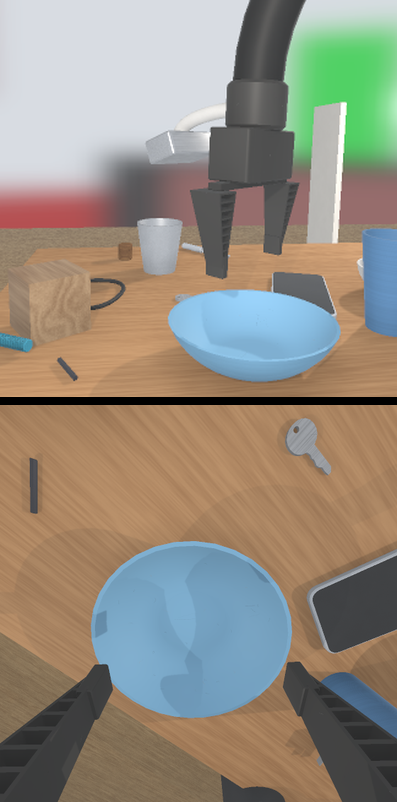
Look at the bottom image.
(1) What's the spatial distance between the spot at (238,579) and the bowl located at (192,629) in millimetres? Use a full sentence.
Solution: Between the spot at (238,579) and the bowl located at (192,629), the distance is 66 mm.
(2) Determine whether the key located at (306,443) is positioned at a distance of less than 300 mm from the camera. Write 1 for yes and 0 for no.
Solution: 1
(3) From the camera's point of view, is the spot at (369,662) or the spot at (158,434) farther away? Use a full sentence.
Solution: As for the spot at (158,434) and the spot at (369,662), the farther away is the spot at (369,662).
(4) distance camera the bowl located at (192,629)
(Unit: millimetres) Use a full sentence.
Solution: The bowl located at (192,629) lies at roughly 198 mm from the camera.
(5) What's the 3D distance the key located at (306,443) to the spot at (177,597) in millimetres? Use a full sentence.
Solution: The vector from the key located at (306,443) to the spot at (177,597) has a length of 149 mm.
(6) Check which of the spot at (351,465) and the spot at (382,676) is farther from the camera. Use a full sentence.
Solution: Between the spot at (382,676) and the spot at (351,465), the one that lies farther from the camera is the spot at (382,676).
(7) In this image, is the spot at (184,718) over 500 mm away from the camera? Write 1 for yes and 0 for no.
Solution: 0
